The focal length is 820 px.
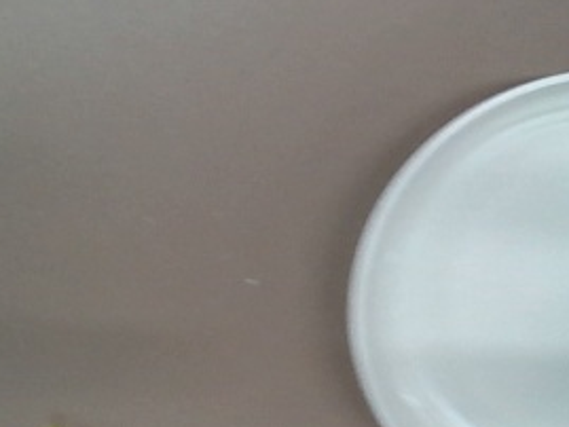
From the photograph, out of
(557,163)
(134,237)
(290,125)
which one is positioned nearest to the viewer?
(557,163)

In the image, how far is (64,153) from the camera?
14.62 inches

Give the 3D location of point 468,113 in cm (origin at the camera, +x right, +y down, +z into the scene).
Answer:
(6.9, -3.8, 30.6)

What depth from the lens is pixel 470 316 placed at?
34.7cm

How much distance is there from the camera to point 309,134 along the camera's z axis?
34.8 cm

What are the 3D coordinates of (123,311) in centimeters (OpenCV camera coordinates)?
(-7.4, 4.6, 38.3)

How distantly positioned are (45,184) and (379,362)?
0.169m

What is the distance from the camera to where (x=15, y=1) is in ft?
1.182

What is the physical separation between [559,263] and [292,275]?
0.115m

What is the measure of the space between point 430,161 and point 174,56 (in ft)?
0.386

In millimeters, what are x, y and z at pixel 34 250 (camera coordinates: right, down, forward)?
(-114, 17, 385)

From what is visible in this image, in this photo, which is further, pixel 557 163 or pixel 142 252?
pixel 142 252

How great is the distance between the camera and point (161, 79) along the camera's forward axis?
1.166 ft

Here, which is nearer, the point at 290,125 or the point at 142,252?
the point at 290,125

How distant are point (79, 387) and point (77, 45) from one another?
160 mm

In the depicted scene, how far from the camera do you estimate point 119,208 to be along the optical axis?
37.2cm

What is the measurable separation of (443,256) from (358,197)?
0.144 ft

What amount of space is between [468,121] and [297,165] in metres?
0.080

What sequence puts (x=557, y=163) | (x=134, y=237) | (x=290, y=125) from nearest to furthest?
(x=557, y=163) < (x=290, y=125) < (x=134, y=237)

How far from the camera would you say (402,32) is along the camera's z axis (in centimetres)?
33.2

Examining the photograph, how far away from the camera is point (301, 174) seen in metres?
0.353

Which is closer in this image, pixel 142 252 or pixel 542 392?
pixel 542 392

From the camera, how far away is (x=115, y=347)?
0.388 m
